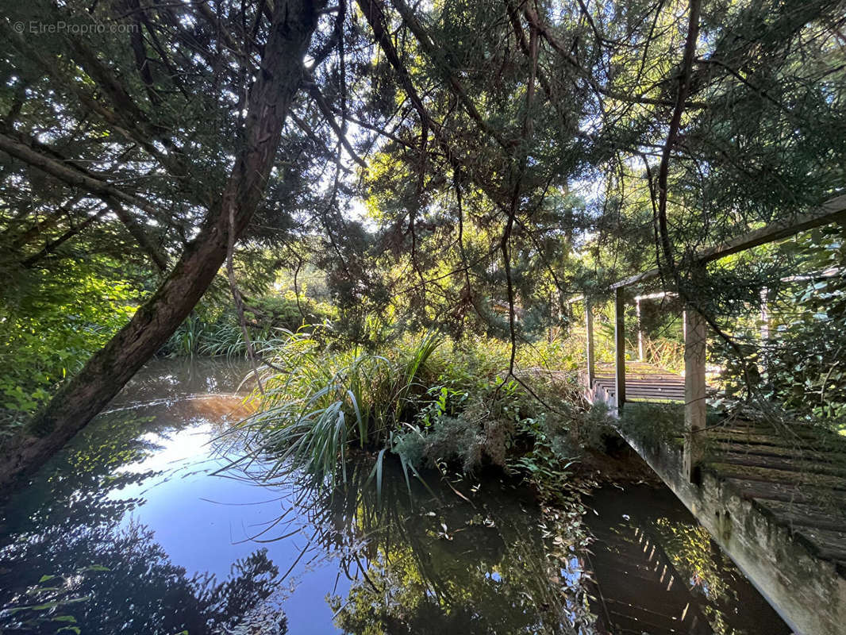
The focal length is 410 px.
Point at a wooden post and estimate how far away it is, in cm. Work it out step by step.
Location: (693, 391)
Edges: (693, 308), (693, 481)
Span in the image = 481 - 308 = 173 px
True span ≈ 93.5 cm
Distance from the camera = focal length × true span / span in the image = 410 × 93.5 / 173 = 221.6 cm
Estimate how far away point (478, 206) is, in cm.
282.7
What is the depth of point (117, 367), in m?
1.936
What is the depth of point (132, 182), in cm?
251.2
